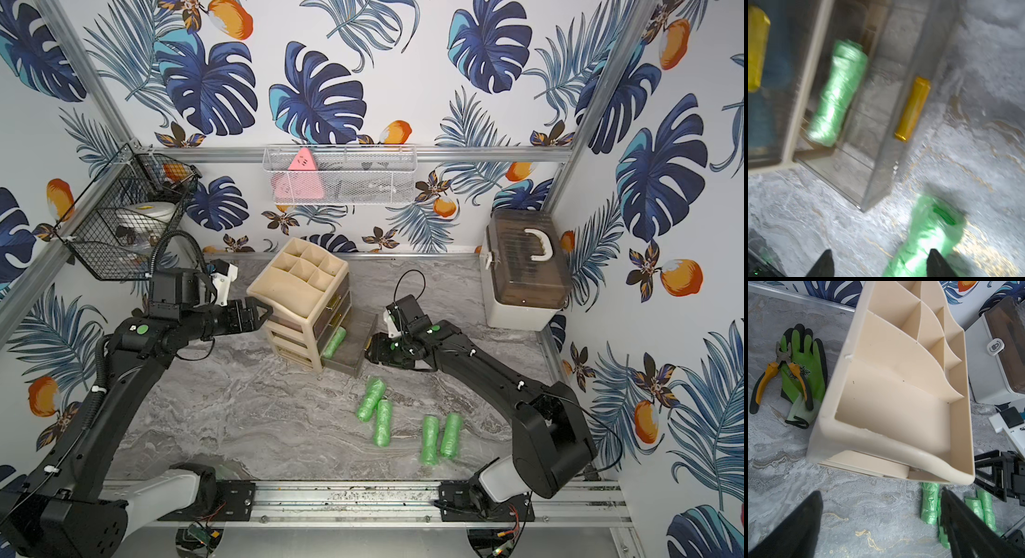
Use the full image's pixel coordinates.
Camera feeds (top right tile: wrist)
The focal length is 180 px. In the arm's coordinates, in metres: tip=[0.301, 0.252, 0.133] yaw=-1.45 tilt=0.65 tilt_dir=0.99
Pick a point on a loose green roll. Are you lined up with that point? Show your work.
Loose green roll: pixel (925, 245)
Going straight down, the gripper lands at: (933, 205)
Gap right in the image ≈ -0.004 m
Gap up in the image ≈ -0.035 m
Image right, in the arm's axes = (cos(yaw), sin(yaw)) = (cos(-1.45), sin(-1.45)) = (0.121, -0.993)
Image up, in the arm's axes = (-sin(yaw), cos(yaw)) = (0.993, 0.121)
Move = gap right × image right + gap up × image up = -0.004 × (0.121, -0.993) + (-0.035) × (0.993, 0.121) = (-0.035, 0.000) m
Target = tip + move = (0.301, 0.252) + (-0.035, 0.000) = (0.266, 0.252) m
Distance to move = √((-0.035)² + 0.000²) = 0.035 m
Lined up (within 0.02 m)? 0.035 ≥ 0.02, so no
